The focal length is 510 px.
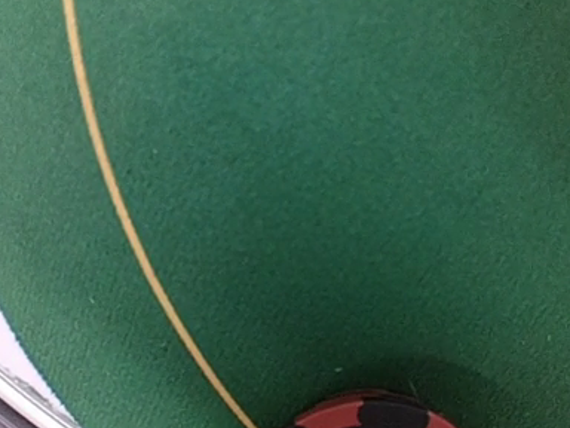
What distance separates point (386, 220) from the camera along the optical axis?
72mm

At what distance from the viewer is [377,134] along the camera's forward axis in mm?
68

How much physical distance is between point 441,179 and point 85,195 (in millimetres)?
55

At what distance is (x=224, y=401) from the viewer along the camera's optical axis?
0.088 meters

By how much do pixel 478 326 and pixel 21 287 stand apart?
8.1 cm

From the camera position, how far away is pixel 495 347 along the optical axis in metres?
0.077

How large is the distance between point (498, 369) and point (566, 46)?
0.176ft

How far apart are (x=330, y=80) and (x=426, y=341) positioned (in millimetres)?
44

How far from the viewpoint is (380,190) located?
0.232 feet

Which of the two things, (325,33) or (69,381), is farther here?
(69,381)

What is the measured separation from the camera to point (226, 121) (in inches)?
2.78

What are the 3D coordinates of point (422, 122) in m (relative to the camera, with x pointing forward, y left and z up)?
(0.067, -0.019, 0.013)

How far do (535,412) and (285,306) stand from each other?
0.166ft

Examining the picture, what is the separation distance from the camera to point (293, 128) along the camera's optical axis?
0.069 meters

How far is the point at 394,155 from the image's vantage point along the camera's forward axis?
6.9 cm

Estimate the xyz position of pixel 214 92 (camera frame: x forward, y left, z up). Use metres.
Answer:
(0.069, 0.010, 0.017)

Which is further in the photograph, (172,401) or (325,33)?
(172,401)

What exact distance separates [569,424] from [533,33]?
7.2 centimetres

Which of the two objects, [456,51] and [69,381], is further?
[69,381]

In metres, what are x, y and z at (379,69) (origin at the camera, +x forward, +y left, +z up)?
(0.065, -0.012, 0.019)

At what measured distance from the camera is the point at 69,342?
0.291ft
